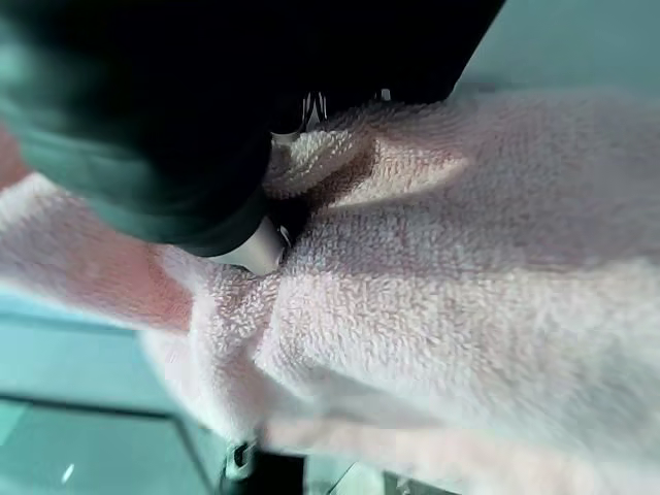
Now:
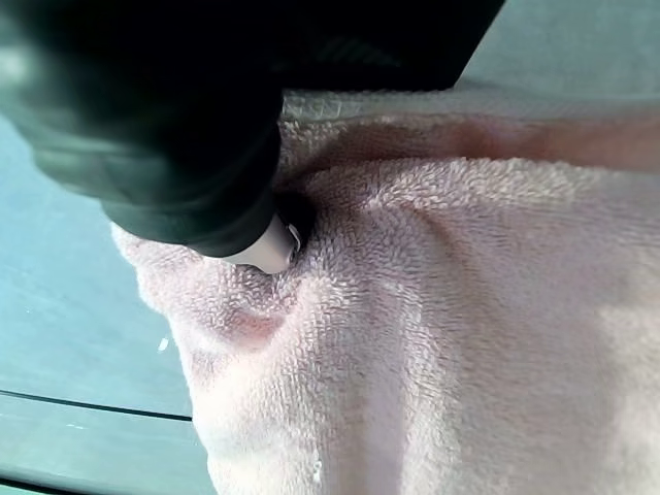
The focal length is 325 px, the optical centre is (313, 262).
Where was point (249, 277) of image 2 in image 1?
moved
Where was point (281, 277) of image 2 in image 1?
moved
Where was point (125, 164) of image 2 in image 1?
on the gripper
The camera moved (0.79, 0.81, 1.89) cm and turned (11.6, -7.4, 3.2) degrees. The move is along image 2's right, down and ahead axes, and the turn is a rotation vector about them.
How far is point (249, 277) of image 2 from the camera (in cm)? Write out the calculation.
Match in image 1: it moved, so can't triangulate
Estimated depth ≈ 9.3 cm
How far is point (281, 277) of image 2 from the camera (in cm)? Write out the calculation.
Match in image 1: it moved, so can't triangulate
Estimated depth ≈ 9.2 cm
